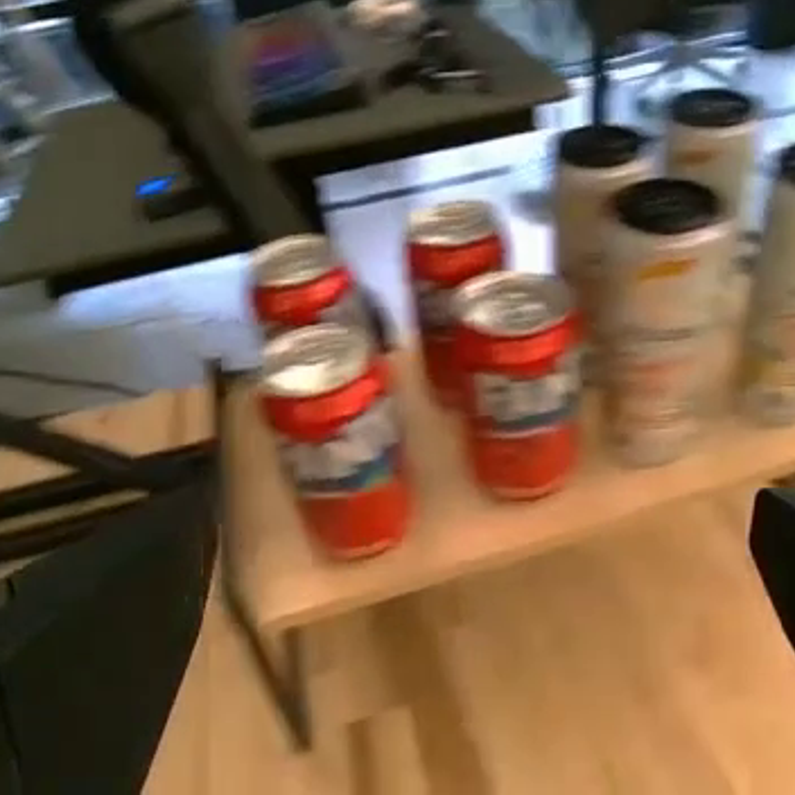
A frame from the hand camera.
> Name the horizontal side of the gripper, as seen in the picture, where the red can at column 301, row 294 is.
left
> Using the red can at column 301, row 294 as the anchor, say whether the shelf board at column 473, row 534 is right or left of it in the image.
right
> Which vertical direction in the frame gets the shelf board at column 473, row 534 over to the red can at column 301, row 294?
up
